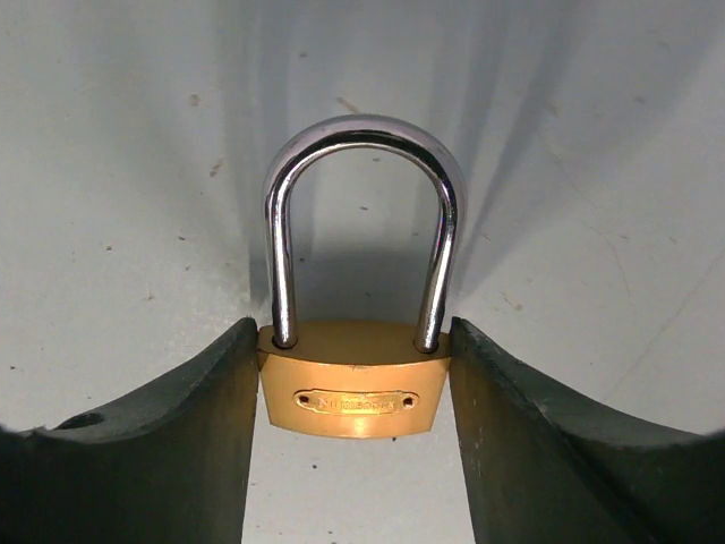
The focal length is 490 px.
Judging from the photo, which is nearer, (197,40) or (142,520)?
(142,520)

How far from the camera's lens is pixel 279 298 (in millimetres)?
132

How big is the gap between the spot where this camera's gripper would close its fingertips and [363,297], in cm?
1.0

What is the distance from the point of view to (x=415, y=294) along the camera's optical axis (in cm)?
15.2

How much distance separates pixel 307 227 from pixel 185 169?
0.04 meters

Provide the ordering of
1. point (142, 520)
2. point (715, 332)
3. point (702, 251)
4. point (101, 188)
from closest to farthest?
point (142, 520), point (101, 188), point (702, 251), point (715, 332)

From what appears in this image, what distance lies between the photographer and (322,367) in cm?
13.7

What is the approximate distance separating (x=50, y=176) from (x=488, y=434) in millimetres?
123

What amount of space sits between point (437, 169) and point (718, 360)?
0.464 feet

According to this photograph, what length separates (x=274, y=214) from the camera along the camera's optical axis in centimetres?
11.9

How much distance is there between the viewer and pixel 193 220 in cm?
13.3

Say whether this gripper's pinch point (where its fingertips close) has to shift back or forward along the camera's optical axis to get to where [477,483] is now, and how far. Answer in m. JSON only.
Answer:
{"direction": "back", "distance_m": 0.039}

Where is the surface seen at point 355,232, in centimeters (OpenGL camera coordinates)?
(-0.2, 1.1, -13.7)

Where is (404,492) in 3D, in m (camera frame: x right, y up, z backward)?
(0.020, -0.102, -0.224)

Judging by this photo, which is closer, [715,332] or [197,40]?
[197,40]

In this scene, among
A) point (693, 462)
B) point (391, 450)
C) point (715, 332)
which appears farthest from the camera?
point (391, 450)

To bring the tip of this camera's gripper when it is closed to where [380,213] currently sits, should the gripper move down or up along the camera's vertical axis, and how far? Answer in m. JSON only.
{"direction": "up", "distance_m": 0.034}

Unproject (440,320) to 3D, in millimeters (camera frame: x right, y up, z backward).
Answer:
(22, -14, -139)

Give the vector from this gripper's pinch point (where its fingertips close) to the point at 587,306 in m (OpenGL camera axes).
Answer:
(0.075, 0.006, -0.009)

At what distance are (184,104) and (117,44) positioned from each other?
18 mm

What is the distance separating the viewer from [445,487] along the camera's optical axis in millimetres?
224

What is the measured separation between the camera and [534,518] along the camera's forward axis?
0.249 ft

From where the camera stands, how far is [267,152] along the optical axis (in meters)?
0.12

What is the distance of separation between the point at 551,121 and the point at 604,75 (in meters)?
0.01

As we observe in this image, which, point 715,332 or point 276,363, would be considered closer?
point 276,363

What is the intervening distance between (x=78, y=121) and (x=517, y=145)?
0.353ft

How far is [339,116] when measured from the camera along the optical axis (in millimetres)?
117
